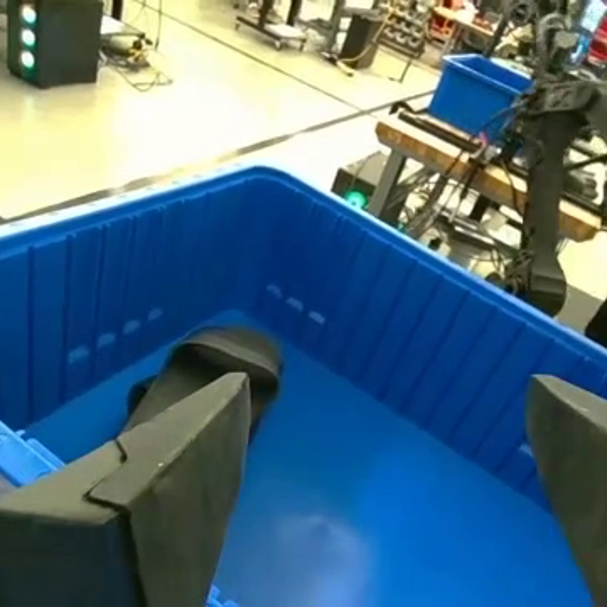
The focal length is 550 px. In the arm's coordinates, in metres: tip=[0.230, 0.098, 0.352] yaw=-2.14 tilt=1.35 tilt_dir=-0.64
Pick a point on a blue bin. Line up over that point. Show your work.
Blue bin: at (12, 326)
Going straight down, the gripper lands: below the image
Offset right in the image ≈ -0.205 m
Offset up in the image ≈ 0.255 m
Image right, in the arm's axes = (cos(yaw), sin(yaw)) = (cos(-2.14), sin(-2.14)) = (-0.539, -0.842)
Image up, in the arm's axes = (-sin(yaw), cos(yaw)) = (0.842, -0.539)
Move = offset right · image right + offset up · image up = -0.205 · (-0.539, -0.842) + 0.255 · (0.842, -0.539) = (0.325, 0.035) m
Target = tip + move = (0.230, 0.098) + (0.325, 0.035) = (0.555, 0.133) m
Distance to move = √(0.325² + 0.035²) = 0.327 m
Lined up already (within 0.02 m)? 0.327 ≥ 0.02, so no
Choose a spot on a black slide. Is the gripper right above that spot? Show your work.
Black slide: at (221, 351)
Going straight down, the gripper lands: below the image
Offset right in the image ≈ -0.051 m
Offset up in the image ≈ 0.309 m
Image right, in the arm's axes = (cos(yaw), sin(yaw)) = (cos(-2.14), sin(-2.14)) = (-0.539, -0.842)
Image up, in the arm's axes = (-sin(yaw), cos(yaw)) = (0.842, -0.539)
Move = offset right · image right + offset up · image up = -0.051 · (-0.539, -0.842) + 0.309 · (0.842, -0.539) = (0.288, -0.124) m
Target = tip + move = (0.230, 0.098) + (0.288, -0.124) = (0.518, -0.026) m
Distance to move = √(0.288² + (-0.124)²) = 0.314 m
Lined up (within 0.02 m)? 0.314 ≥ 0.02, so no
